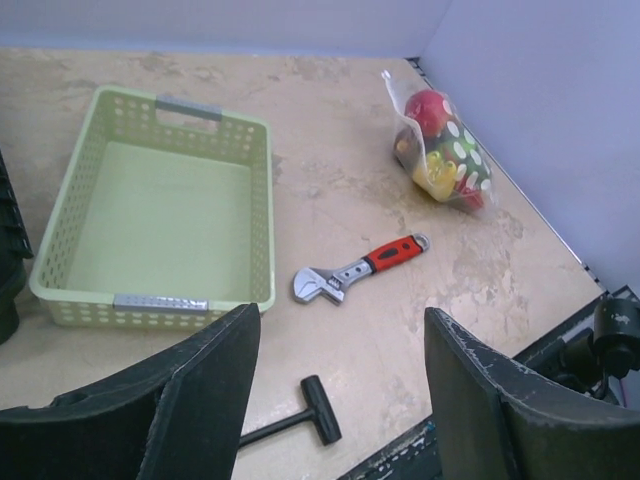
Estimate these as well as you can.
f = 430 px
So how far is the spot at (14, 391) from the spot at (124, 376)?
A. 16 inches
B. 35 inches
A
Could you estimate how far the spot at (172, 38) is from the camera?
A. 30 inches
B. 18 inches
A
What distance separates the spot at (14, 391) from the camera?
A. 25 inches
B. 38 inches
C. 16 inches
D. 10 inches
C
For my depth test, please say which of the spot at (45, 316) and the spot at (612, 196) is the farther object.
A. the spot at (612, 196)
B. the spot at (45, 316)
A
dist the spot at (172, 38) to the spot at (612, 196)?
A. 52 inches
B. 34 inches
B
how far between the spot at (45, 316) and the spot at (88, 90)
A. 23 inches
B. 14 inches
B
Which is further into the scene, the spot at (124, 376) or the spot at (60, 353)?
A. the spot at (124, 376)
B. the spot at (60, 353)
B
